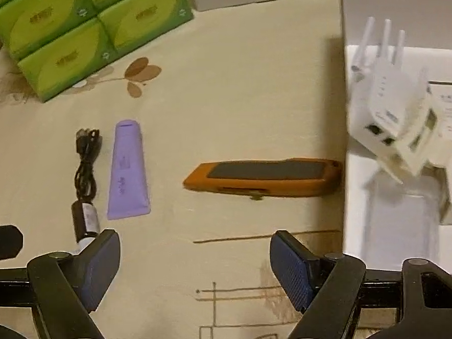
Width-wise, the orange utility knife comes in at 32 millimetres.
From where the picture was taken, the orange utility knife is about 327 millimetres away.
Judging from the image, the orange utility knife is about 144 millimetres long.
